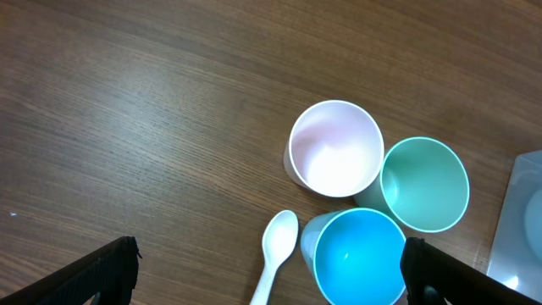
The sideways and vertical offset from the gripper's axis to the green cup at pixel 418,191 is 14.3 cm to the right and 7.7 cm down.
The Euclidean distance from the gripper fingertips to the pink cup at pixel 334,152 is 20.7 cm.
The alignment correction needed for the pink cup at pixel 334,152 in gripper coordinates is 6.6 cm to the right and 5.4 cm down.
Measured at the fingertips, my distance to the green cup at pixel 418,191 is 22.2 cm.
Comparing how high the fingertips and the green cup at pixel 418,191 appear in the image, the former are lower.
